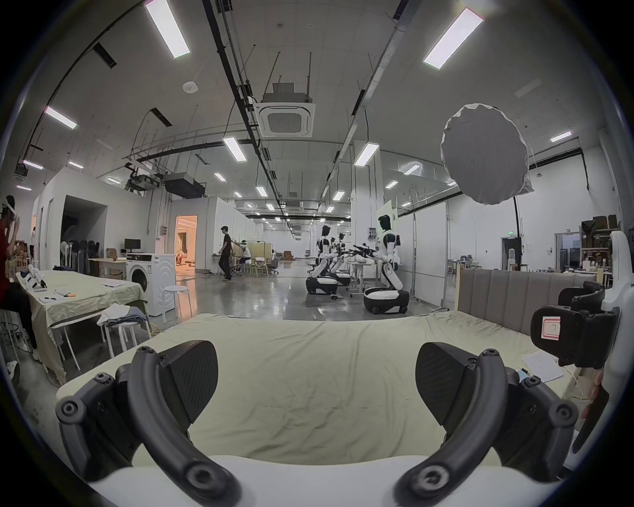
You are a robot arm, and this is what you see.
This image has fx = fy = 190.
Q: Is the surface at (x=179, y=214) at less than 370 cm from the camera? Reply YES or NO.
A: NO
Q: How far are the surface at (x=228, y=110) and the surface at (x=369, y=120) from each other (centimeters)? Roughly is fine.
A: 437 cm
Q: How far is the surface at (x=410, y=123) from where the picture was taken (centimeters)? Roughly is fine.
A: 464 cm
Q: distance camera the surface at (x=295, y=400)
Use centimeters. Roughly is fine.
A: 44 cm
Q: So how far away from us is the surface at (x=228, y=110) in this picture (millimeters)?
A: 4052 mm
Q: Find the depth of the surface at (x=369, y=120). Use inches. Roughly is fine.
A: 191 in
